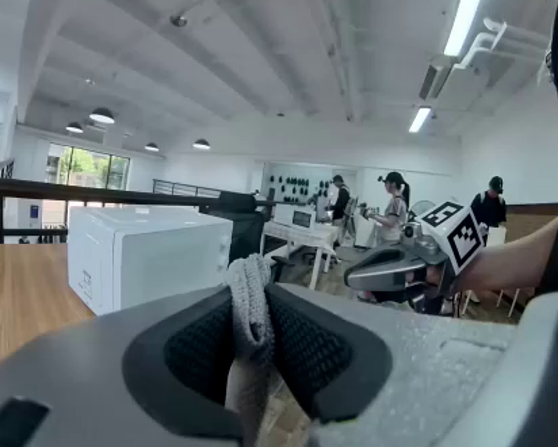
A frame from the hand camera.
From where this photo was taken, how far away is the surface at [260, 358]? 0.1 meters
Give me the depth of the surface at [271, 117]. 5.6 meters
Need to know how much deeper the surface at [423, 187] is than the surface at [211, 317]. 4.8 meters
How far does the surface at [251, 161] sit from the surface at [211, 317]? 6.2 meters
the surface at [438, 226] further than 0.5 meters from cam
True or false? false
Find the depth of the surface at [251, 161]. 5.9 meters
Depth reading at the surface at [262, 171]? 5.9 meters
